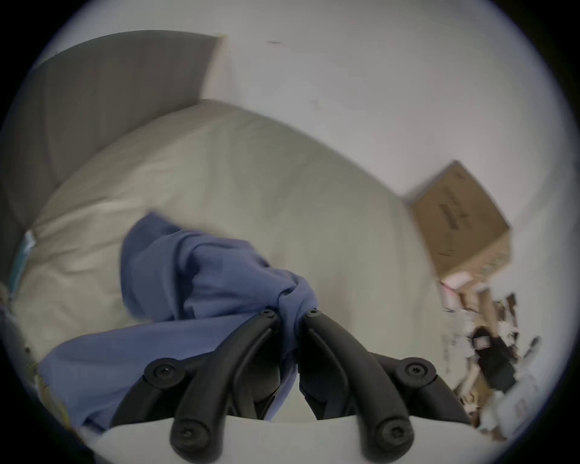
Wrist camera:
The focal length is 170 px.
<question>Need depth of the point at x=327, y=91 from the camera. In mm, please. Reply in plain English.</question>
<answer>From the viewpoint of this photo, the point at x=327, y=91 is 633mm away.</answer>
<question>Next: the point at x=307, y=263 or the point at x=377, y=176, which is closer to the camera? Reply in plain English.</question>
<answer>Weighing the point at x=307, y=263 against the point at x=377, y=176 for camera distance, the nearer is the point at x=307, y=263.</answer>
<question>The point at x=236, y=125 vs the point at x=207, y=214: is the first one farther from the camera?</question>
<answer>yes</answer>
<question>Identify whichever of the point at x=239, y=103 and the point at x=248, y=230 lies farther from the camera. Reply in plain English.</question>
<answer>Looking at the point at x=239, y=103 and the point at x=248, y=230, the one further back is the point at x=239, y=103.</answer>
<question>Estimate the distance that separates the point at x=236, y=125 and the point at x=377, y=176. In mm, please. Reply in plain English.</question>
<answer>Going straight from the point at x=236, y=125 to the point at x=377, y=176 covers 844mm.</answer>
